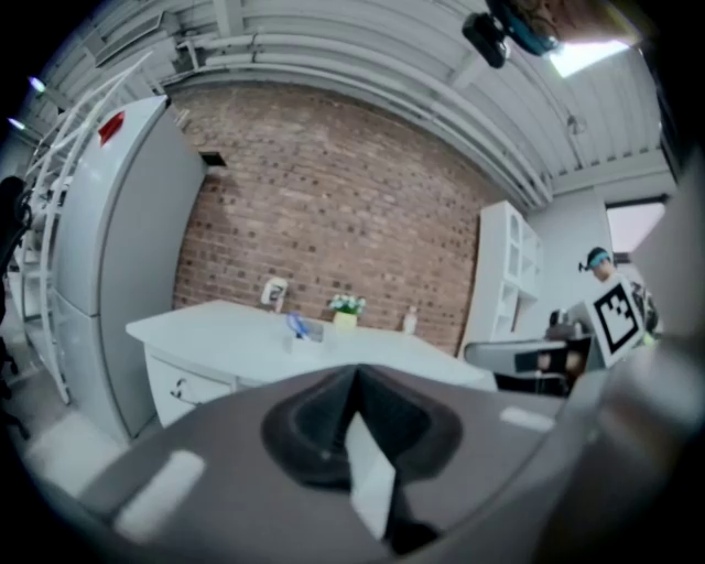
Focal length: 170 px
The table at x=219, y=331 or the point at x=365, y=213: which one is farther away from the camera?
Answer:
the point at x=365, y=213
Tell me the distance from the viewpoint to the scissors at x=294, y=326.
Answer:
46.4 centimeters
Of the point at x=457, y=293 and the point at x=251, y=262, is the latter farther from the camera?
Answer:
no
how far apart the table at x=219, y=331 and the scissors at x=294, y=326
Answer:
26.6 centimeters
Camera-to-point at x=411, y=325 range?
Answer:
99.9 centimeters
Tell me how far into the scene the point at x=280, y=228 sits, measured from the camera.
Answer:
87.3 centimeters
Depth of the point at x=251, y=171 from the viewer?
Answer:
80.7 centimeters
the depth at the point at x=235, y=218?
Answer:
80.1 centimeters
